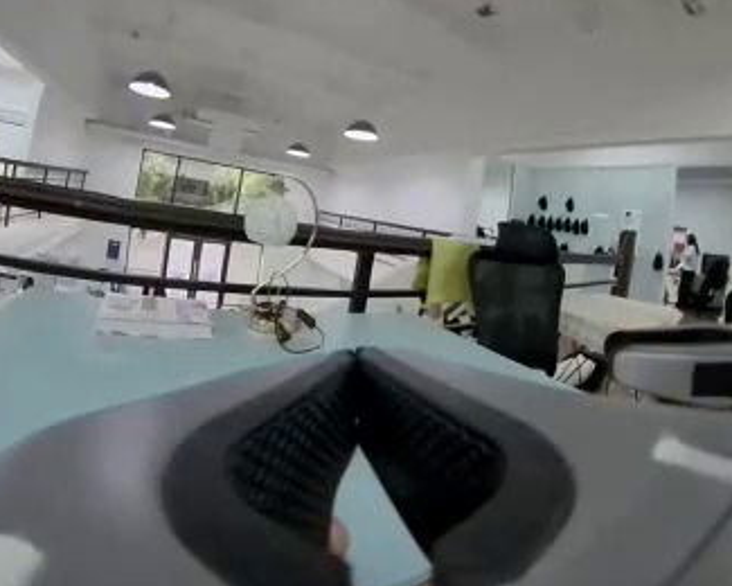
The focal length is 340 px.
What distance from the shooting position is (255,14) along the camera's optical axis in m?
3.029

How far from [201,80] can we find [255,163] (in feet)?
6.276

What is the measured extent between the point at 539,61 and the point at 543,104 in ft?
1.886

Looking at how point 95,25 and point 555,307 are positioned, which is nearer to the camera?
point 555,307

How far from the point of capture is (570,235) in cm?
496.7

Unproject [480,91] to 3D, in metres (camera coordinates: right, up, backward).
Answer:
(1.762, 2.847, -4.239)

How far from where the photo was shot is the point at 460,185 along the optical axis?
4.819 meters

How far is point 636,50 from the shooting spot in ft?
8.990

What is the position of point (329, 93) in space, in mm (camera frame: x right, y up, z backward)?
(-584, 3286, -4933)

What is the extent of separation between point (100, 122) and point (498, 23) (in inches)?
253.14

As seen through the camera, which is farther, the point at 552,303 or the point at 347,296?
the point at 552,303

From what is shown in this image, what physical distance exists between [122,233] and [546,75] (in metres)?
8.070

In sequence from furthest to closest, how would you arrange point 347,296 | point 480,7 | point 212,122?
point 212,122, point 480,7, point 347,296

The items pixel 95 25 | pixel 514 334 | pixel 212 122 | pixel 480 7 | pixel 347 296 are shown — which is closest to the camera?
pixel 347 296

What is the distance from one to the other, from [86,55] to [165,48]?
1.288 meters

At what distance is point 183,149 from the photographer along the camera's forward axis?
5.376 m

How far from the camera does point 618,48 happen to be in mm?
2815

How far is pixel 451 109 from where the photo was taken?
4567 mm

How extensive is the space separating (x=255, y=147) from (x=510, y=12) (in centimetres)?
494.1

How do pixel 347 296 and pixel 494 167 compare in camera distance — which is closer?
pixel 347 296

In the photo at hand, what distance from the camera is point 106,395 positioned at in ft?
1.435

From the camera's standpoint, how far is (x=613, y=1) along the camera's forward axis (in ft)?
7.073

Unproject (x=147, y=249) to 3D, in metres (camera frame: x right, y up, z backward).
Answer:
(-4.585, 0.701, -6.354)
